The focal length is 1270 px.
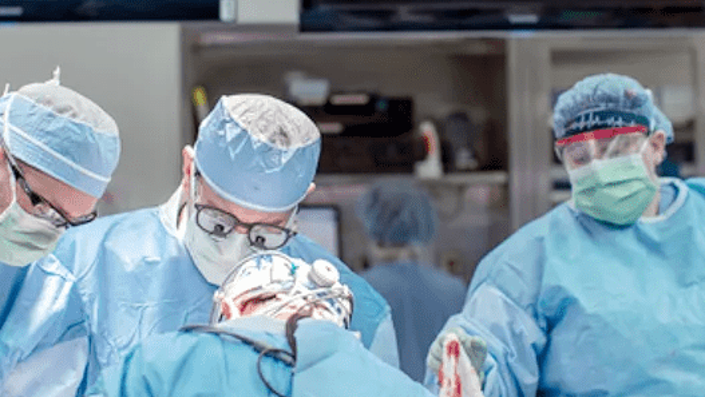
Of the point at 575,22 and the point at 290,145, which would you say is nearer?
the point at 290,145

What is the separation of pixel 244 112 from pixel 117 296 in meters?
0.44

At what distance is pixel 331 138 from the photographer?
4.10 m

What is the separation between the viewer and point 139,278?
2476mm

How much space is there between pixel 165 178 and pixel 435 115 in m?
0.98

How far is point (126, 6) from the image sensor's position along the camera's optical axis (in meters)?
3.62

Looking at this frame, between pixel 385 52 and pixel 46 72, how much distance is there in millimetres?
1149

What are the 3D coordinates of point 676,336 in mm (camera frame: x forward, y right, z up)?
(2533, 640, -273)

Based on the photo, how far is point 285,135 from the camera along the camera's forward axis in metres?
2.39

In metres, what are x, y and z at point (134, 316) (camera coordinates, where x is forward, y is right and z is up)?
(2.45, -0.42, -0.23)

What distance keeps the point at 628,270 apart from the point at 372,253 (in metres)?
1.47

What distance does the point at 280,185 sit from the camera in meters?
2.37

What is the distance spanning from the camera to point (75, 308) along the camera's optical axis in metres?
2.28

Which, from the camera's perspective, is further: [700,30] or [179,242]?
[700,30]

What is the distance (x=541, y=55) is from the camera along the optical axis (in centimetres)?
412

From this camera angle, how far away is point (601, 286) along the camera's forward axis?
2.60 meters

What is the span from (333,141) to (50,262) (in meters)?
1.89

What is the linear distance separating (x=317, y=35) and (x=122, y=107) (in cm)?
66

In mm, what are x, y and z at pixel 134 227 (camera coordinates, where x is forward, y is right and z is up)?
(2569, -444, -60)

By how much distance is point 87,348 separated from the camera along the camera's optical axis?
230 cm
